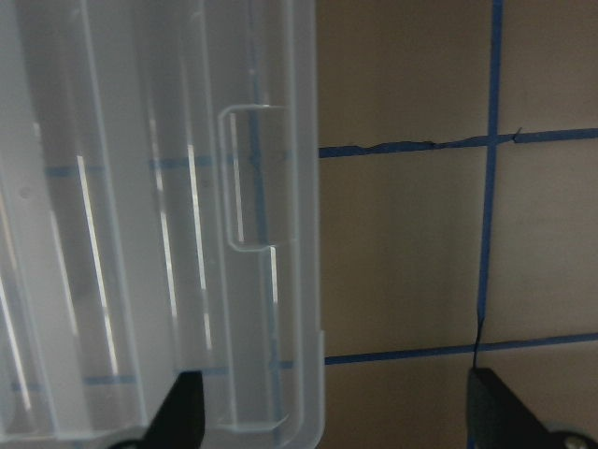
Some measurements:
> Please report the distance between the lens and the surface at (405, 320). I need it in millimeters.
I'd estimate 487 mm.
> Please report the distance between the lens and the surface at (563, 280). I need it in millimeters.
I'd estimate 482 mm.
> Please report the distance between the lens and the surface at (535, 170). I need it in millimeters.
I'd estimate 446 mm.
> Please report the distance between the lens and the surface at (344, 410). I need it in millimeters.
I'd estimate 516 mm.
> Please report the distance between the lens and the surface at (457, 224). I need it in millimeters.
I'd estimate 459 mm.
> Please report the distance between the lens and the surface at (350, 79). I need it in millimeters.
I'd estimate 414 mm.
